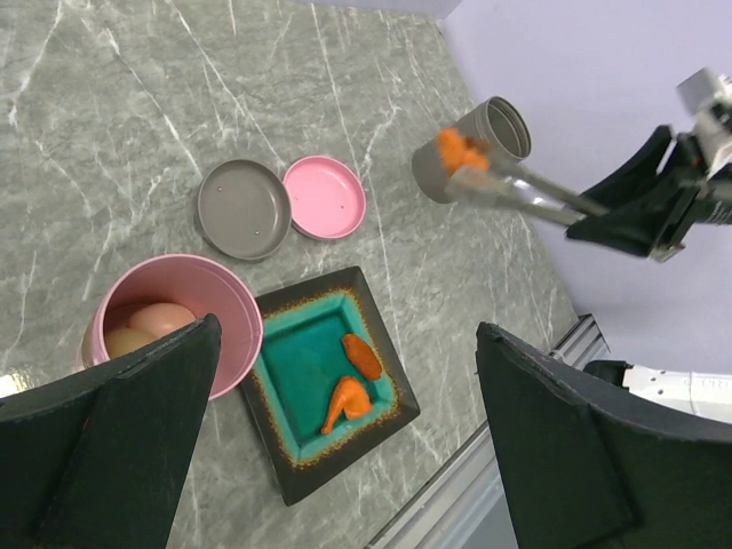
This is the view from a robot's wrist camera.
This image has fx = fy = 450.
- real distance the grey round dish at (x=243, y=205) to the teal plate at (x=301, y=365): 194 millimetres
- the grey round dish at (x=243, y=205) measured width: 107 millimetres
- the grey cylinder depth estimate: 683 millimetres
